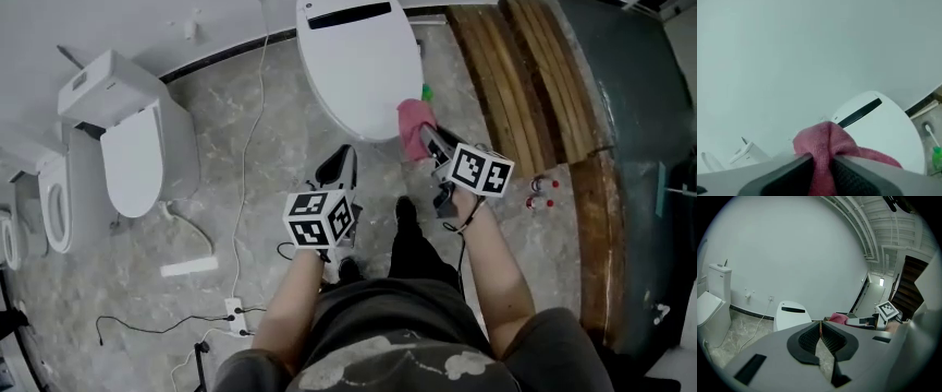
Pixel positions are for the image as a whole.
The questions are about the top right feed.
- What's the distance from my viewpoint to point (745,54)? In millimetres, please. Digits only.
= 896
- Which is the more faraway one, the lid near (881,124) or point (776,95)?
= point (776,95)
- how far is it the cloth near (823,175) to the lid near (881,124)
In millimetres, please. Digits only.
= 519
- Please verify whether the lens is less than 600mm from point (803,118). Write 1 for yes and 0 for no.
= 0
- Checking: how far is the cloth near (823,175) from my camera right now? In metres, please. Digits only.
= 0.100
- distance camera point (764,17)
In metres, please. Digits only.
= 0.776
